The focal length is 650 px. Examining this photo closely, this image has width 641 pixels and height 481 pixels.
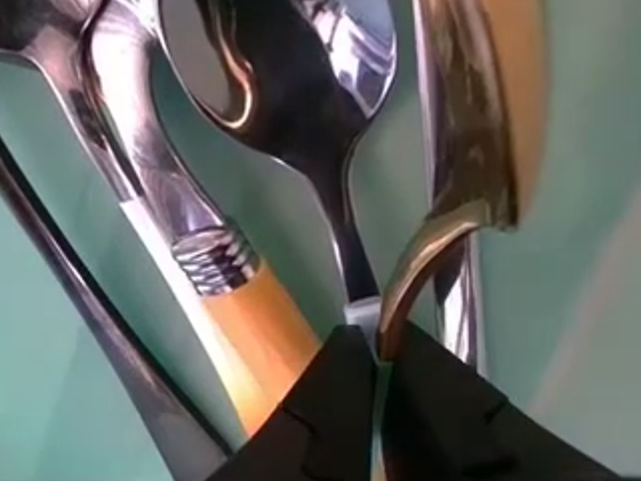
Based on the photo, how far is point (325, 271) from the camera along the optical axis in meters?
0.114

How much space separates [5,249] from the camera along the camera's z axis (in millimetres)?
115

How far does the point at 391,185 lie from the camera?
0.104 metres

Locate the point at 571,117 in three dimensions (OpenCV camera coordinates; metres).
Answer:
(0.036, -0.018, 0.094)

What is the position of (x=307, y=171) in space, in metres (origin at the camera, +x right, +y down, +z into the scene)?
(-0.002, -0.011, 0.101)

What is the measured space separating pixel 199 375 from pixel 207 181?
44 mm

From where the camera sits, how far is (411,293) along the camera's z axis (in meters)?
0.104

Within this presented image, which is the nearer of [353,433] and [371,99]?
[353,433]

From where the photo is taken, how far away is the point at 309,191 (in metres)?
0.105

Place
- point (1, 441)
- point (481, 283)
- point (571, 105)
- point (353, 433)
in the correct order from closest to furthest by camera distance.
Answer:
1. point (353, 433)
2. point (571, 105)
3. point (481, 283)
4. point (1, 441)

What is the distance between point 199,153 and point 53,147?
25mm

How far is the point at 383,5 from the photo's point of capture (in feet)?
0.284

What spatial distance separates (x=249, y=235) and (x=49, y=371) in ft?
0.187

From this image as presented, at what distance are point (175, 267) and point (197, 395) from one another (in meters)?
0.038

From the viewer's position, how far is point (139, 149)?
0.102 metres

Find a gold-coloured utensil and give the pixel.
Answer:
(455, 89)

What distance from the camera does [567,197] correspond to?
102mm

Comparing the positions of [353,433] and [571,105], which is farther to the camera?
[571,105]
